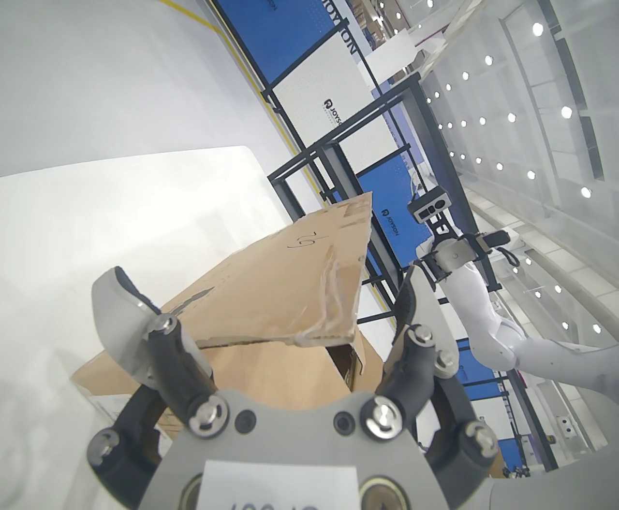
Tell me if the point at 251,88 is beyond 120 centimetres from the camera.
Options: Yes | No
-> Yes
